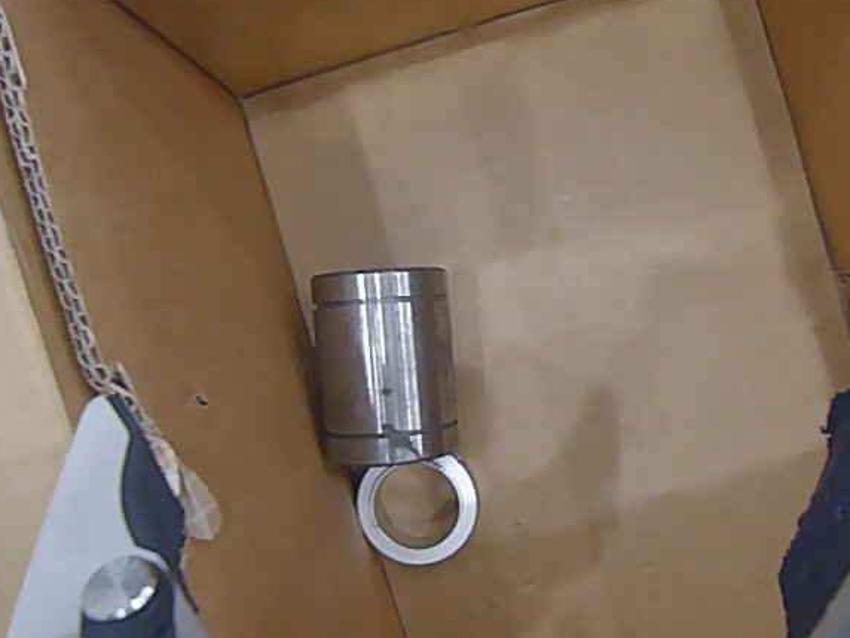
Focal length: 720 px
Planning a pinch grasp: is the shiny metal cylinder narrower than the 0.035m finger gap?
Nope

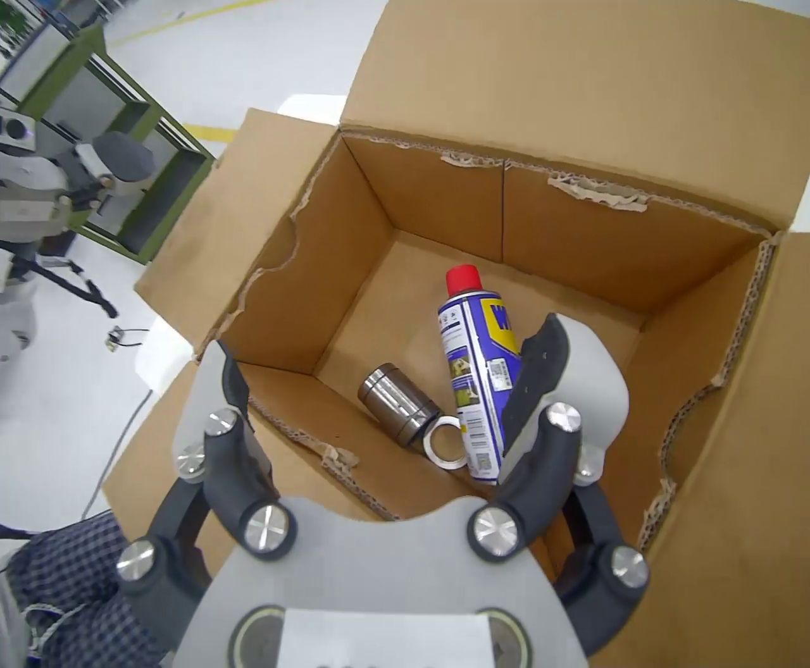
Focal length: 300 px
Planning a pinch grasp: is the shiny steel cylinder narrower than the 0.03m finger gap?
Nope

